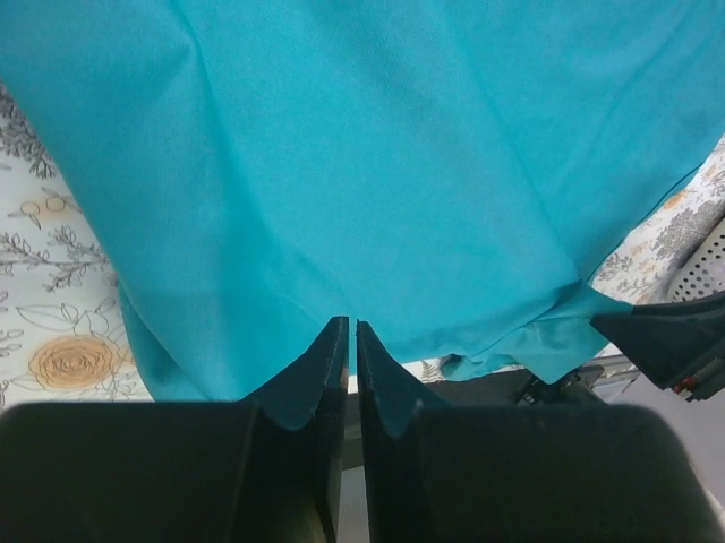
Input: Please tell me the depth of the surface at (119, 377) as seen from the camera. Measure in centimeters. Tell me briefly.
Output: Close to 25.0 centimeters.
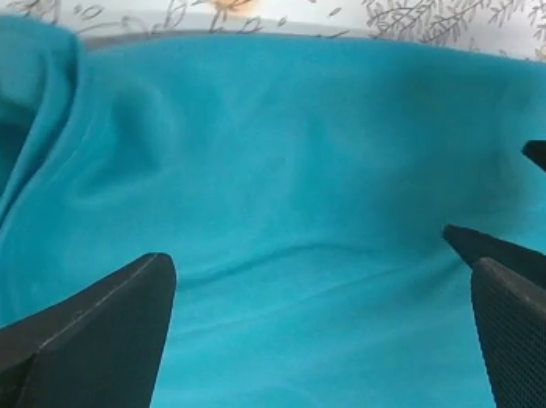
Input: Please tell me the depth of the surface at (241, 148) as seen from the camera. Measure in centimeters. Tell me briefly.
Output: Close to 24.2 centimeters.
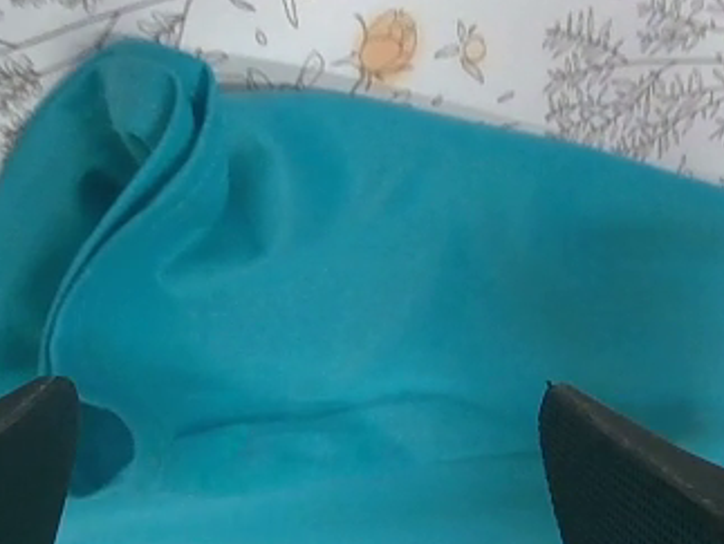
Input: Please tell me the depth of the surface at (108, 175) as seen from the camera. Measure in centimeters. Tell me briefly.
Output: Close to 22.8 centimeters.
